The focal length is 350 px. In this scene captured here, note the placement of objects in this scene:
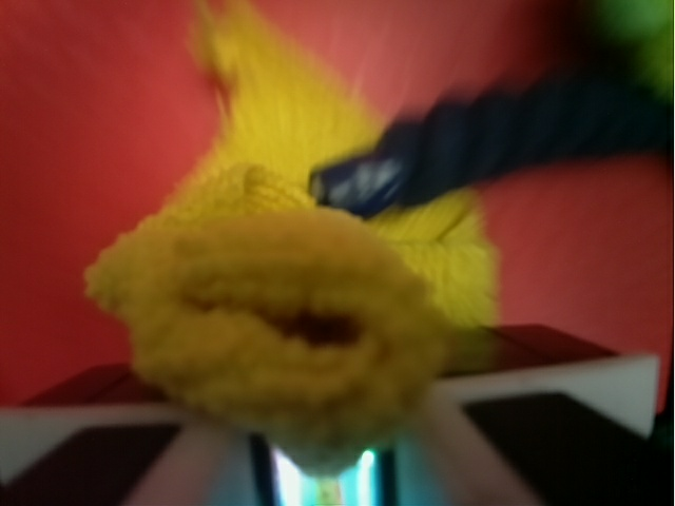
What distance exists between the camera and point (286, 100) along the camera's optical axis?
0.249 ft

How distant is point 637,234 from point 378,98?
7.8 centimetres

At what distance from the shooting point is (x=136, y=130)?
0.07 metres

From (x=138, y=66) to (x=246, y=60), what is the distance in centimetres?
2.3

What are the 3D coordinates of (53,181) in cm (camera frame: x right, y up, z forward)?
(-6.1, 1.7, 7.6)

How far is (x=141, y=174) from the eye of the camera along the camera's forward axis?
0.251 feet

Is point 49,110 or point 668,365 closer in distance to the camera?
point 49,110

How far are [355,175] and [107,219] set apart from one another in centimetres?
5.8

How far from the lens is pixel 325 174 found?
78 millimetres

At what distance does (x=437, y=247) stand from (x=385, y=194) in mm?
17

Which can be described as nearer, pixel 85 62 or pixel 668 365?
pixel 85 62

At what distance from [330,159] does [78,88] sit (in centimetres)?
5.8

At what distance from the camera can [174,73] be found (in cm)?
7.3

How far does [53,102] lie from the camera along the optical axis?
73 mm

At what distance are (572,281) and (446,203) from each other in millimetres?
41

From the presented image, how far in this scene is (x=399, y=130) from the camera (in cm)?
7.7

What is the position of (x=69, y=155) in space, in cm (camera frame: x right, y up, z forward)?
(-5.7, 2.3, 7.5)

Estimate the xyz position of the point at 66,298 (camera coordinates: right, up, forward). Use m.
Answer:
(-0.061, -0.010, 0.080)

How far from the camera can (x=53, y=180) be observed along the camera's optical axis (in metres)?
0.08

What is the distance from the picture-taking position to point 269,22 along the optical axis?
73 millimetres
